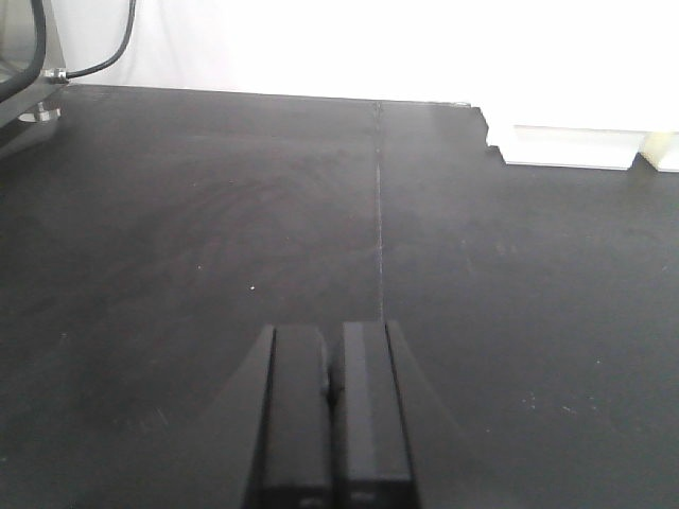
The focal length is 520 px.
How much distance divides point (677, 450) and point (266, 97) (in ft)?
2.01

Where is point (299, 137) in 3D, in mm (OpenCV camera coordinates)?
(-34, -110, 623)

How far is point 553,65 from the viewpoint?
70.2 centimetres

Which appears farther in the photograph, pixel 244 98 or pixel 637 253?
pixel 244 98

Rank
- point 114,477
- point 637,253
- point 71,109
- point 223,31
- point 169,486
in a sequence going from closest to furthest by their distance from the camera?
point 169,486 → point 114,477 → point 637,253 → point 71,109 → point 223,31

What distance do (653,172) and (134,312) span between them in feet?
1.74

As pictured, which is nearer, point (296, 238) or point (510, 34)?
point (296, 238)

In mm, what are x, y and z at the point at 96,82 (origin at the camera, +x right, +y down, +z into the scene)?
(-338, -215, 765)

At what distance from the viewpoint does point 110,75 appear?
76.6 centimetres

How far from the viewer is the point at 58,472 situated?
254 millimetres

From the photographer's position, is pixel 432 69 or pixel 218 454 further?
pixel 432 69

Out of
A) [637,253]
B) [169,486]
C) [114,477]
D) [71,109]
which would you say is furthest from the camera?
[71,109]

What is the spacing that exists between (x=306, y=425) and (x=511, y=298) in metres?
0.32

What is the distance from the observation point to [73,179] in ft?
1.70

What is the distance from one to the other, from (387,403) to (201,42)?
74.0cm

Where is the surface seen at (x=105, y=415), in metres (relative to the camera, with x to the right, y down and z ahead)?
(-0.120, 0.100, 0.283)

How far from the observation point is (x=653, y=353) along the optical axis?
0.34 m

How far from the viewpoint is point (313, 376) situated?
0.310ft

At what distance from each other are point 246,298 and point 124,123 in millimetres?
380

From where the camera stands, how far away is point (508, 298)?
37.7cm

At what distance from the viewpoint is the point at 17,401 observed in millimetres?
289

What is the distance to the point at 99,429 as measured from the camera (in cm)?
27.5

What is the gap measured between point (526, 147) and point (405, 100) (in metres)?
0.24
